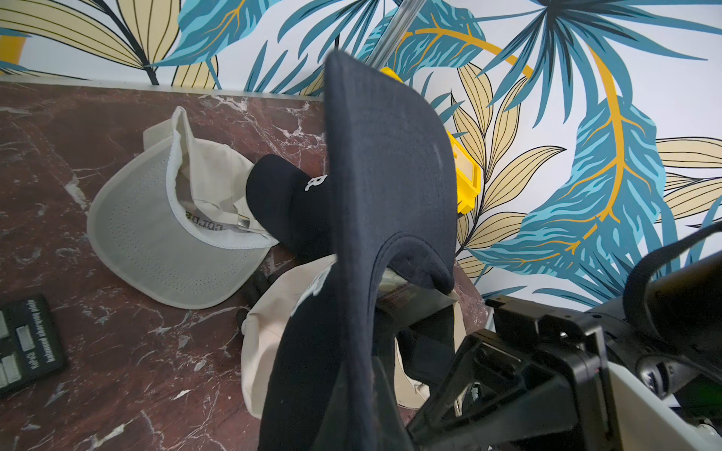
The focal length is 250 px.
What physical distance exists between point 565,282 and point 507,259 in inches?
5.32

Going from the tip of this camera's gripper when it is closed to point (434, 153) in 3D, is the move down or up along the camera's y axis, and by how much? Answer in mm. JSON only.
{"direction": "up", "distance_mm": 89}

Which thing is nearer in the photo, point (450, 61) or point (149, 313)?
point (149, 313)

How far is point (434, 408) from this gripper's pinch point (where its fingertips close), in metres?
0.076

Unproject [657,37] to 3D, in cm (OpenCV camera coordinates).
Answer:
(52.4, -31.1, 44.5)

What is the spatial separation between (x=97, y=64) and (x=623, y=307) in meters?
0.657

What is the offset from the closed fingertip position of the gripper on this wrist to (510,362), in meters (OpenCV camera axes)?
(0.086, 0.023, 0.049)

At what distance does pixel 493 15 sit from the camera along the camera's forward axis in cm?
57.3

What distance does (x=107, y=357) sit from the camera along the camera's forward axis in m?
0.246

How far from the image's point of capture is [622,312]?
17.1 cm

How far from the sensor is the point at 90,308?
0.255 metres

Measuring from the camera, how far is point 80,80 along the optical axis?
1.189 feet

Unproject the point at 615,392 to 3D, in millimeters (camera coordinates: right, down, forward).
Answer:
(127, 79, 126)

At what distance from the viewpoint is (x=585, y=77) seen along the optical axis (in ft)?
1.680

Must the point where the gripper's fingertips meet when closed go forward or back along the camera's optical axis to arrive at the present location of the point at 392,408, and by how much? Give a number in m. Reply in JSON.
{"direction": "back", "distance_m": 0.027}

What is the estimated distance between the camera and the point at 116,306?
26.7 cm

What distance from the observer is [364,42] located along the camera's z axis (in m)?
0.685

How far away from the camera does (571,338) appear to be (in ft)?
0.432

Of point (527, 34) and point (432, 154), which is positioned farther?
point (527, 34)

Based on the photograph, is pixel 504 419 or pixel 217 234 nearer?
pixel 504 419

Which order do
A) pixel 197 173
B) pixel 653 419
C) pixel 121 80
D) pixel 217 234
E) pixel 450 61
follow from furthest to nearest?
1. pixel 450 61
2. pixel 121 80
3. pixel 217 234
4. pixel 197 173
5. pixel 653 419

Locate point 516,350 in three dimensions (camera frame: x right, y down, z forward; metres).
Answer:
(0.093, 0.070, 0.150)

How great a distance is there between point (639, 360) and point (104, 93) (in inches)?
24.74

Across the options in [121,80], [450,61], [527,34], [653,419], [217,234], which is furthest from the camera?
[450,61]

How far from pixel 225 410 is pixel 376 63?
81.5 centimetres

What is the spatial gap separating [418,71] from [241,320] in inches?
28.09

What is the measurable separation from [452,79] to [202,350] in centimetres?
74.4
